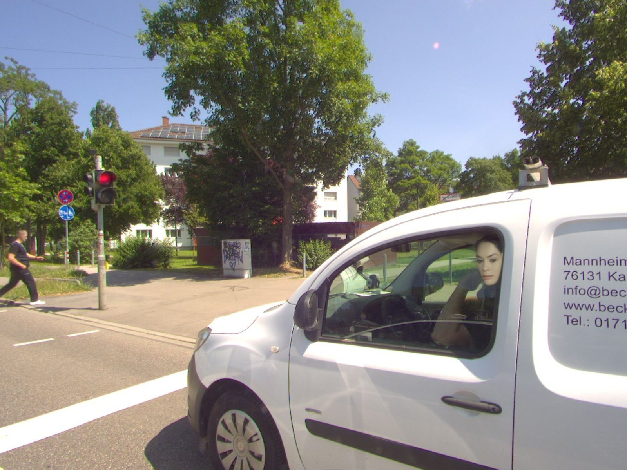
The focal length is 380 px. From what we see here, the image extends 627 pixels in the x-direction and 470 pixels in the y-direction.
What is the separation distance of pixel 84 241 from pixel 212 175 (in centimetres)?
1540

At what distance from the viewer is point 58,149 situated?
33.8 m

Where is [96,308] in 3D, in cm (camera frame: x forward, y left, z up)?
(904, 496, -162)

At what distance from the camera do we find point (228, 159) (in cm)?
1769

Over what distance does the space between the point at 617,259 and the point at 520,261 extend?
0.32 metres

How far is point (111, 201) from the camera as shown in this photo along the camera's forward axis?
8.81 metres

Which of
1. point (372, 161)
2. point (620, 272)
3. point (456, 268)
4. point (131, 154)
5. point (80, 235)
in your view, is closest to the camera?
point (620, 272)

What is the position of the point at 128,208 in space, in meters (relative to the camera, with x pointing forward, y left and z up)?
(29.22, 13.66, 1.86)

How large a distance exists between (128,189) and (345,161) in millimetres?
20179

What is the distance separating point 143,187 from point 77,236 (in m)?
6.07

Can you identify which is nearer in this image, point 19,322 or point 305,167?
point 19,322

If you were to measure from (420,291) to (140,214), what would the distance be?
2985 centimetres

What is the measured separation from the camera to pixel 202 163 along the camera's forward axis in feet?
55.0

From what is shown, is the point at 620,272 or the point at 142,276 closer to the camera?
the point at 620,272

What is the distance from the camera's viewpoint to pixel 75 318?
811 cm

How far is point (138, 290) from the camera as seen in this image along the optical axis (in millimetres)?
11547

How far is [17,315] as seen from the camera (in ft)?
28.0

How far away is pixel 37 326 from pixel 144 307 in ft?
6.64

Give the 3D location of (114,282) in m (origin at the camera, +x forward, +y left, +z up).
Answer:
(13.65, 6.89, -1.58)

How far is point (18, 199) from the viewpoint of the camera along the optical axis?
19.1 meters

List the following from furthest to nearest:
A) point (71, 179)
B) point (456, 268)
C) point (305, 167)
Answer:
point (71, 179) > point (305, 167) > point (456, 268)

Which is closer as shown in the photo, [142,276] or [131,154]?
[142,276]

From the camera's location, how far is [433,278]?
1.92 meters
